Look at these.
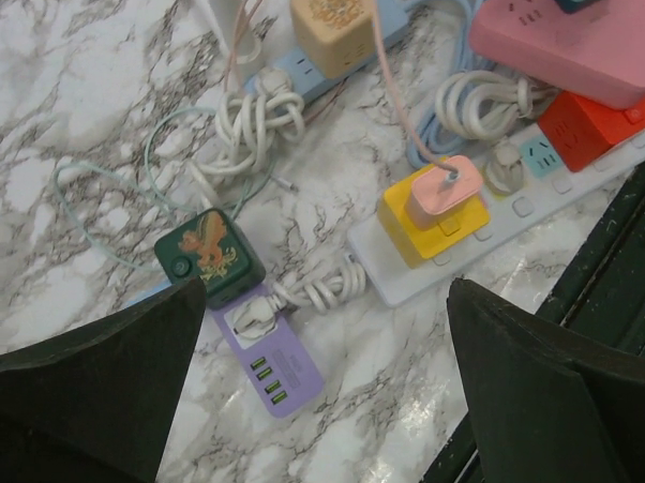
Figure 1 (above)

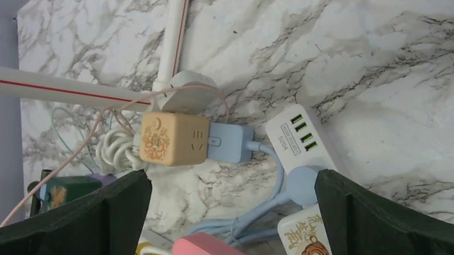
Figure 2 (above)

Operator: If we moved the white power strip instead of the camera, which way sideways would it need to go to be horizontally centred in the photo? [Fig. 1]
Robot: left
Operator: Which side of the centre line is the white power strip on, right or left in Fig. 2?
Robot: right
